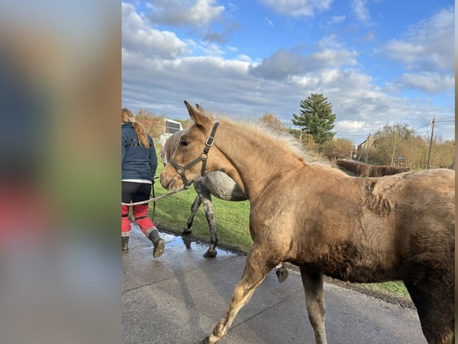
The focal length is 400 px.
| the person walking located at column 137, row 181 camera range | 440.6 centimeters |
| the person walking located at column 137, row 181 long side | 164.0 centimeters |
